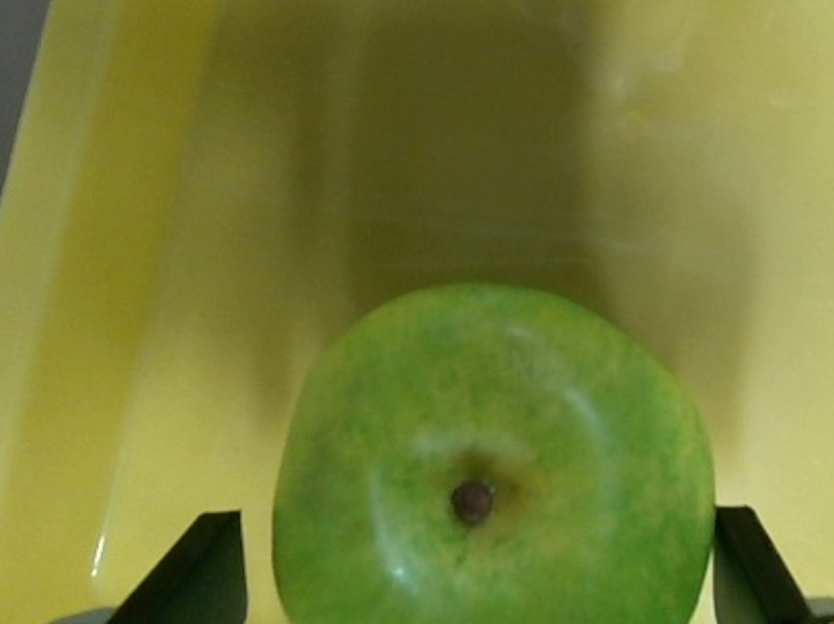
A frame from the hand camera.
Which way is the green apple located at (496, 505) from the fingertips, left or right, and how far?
0.005 metres to the right

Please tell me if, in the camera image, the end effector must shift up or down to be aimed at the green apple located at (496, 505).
Up

